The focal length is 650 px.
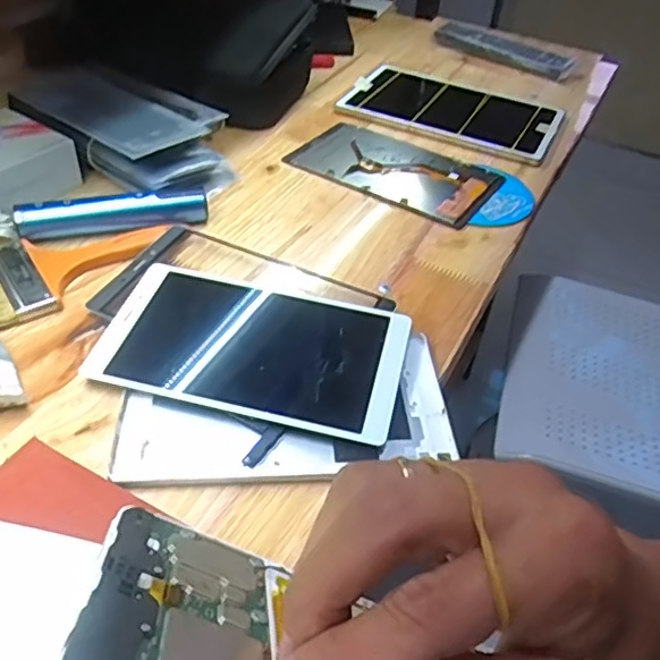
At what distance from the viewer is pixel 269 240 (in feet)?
1.844

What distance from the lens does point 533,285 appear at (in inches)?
38.41

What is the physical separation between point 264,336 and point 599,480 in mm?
494

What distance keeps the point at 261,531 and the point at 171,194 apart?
1.035 ft

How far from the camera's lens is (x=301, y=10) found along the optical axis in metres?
0.677

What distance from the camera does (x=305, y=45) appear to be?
2.362ft

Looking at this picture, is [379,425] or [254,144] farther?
[254,144]

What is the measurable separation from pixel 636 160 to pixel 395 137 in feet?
4.511

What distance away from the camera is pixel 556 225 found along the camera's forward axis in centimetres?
180.3

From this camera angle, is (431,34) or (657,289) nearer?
(431,34)

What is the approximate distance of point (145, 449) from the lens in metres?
0.393

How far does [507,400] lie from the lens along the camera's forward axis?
0.794 meters

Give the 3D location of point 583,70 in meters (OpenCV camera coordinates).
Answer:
(0.340, -0.348, 0.869)

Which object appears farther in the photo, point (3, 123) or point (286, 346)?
point (3, 123)

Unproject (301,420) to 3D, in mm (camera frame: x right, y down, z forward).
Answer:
(-18, 57, 406)

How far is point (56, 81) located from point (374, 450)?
0.460 meters

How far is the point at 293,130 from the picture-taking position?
0.697 m

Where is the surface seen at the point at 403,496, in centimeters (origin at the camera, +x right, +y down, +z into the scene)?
(2.0, 4.5, 17.3)

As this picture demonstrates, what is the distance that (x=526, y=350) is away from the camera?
2.751ft

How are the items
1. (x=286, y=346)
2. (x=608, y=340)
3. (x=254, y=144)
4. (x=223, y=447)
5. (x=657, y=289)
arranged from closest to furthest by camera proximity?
1. (x=223, y=447)
2. (x=286, y=346)
3. (x=254, y=144)
4. (x=608, y=340)
5. (x=657, y=289)

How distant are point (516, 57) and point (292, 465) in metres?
0.685

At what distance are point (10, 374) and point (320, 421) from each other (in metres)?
0.204

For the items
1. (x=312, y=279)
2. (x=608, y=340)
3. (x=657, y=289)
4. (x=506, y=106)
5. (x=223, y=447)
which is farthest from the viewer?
(x=657, y=289)
